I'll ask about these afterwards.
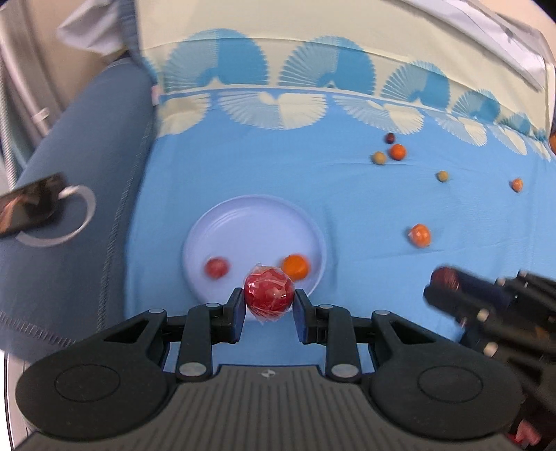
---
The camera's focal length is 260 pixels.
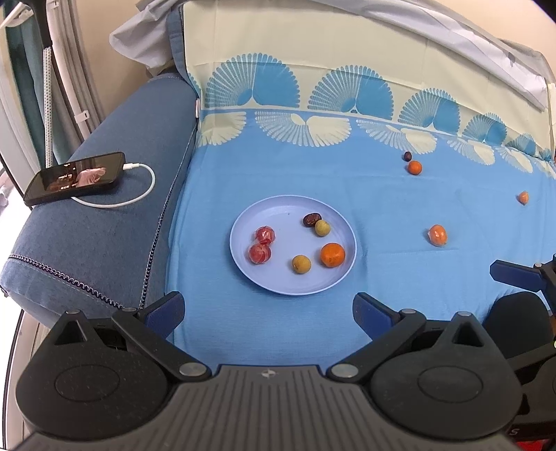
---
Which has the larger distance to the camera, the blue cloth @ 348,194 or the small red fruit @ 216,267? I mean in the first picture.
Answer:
blue cloth
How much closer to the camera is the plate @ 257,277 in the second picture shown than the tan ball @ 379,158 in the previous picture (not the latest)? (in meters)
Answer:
0.110
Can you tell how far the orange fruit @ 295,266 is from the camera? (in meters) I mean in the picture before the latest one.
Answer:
0.340
